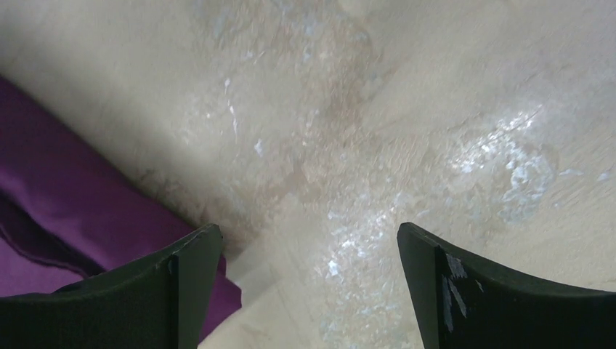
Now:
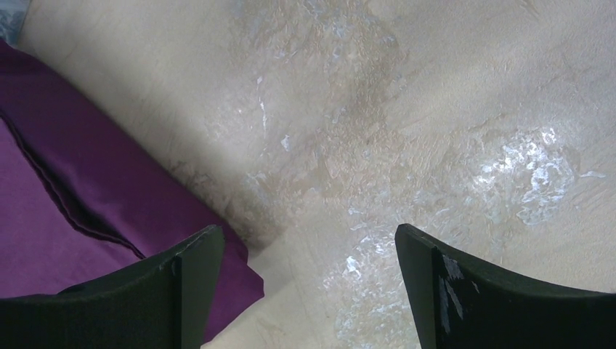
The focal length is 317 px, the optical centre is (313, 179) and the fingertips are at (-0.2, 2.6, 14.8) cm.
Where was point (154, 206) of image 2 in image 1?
[119, 221]
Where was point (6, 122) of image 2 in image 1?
out of view
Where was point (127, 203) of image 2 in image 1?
[87, 218]
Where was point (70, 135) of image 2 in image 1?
[17, 147]
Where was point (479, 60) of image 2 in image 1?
[456, 58]
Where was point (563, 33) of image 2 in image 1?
[540, 28]
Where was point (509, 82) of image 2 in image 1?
[487, 80]
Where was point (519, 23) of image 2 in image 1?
[496, 19]
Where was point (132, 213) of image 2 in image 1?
[92, 228]
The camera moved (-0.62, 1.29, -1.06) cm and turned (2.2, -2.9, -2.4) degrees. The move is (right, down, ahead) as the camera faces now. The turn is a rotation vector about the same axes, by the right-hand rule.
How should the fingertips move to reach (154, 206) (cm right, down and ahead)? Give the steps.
Match in image 1: (119, 221)
Lens distortion: small
Corrected for the turn = (119, 221) rotated by (-2.2, 2.9, 2.4) degrees = (138, 224)
Shift in y = 224 - 206 = 18 px
Pixels from centre = 224 - 179 = 45 px
Depth = (focal length × move down - pixels from centre × move ahead) / shift = (317 × 1.29 - 45 × (-1.06)) / 18 = (408.93 - (-47.7)) / 18 = 456.63 / 18 = 25.4 cm
Right of the camera ≈ -12.9 cm
Down from the camera ≈ 2.3 cm
Offset = (right, down, depth) - fingertips = (-12.9, 2.3, 25.4) - (-0.2, 2.6, 14.8) = (-12.7, -0.3, 10.6) cm
Between the fingers? no
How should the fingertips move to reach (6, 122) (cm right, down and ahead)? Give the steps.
Match in image 1: out of view, so can't triangulate
Estimated depth ≈ 22.7 cm
Right of the camera ≈ -22.4 cm
Down from the camera ≈ -4.1 cm
Offset = (right, down, depth) - fingertips = (-22.4, -4.1, 22.7) - (-0.2, 2.6, 14.8) = (-22.2, -6.7, 7.9) cm
Between the fingers? no
